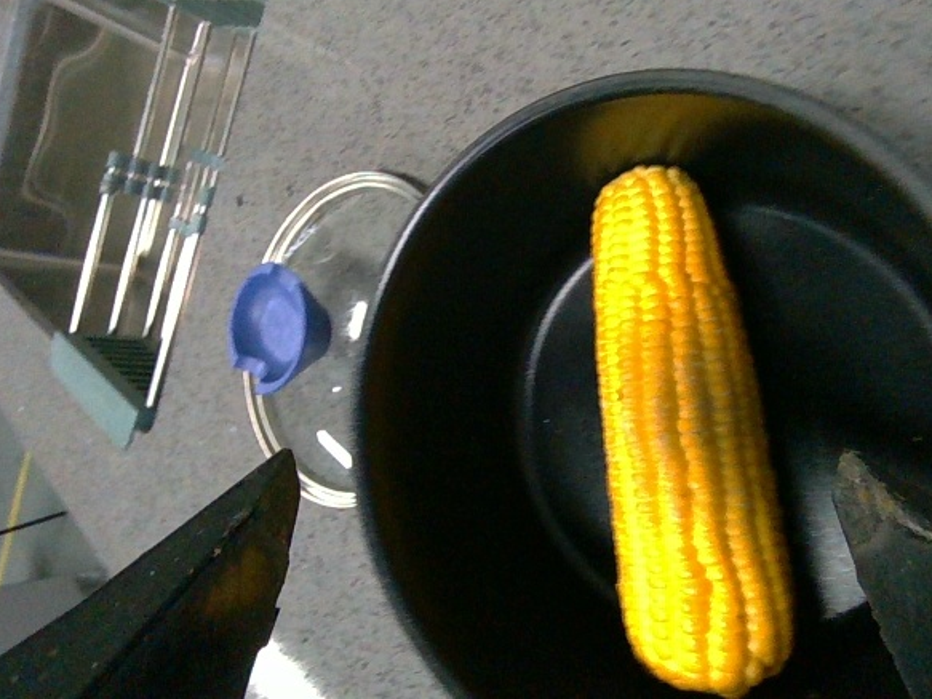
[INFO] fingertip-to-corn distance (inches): 3.7
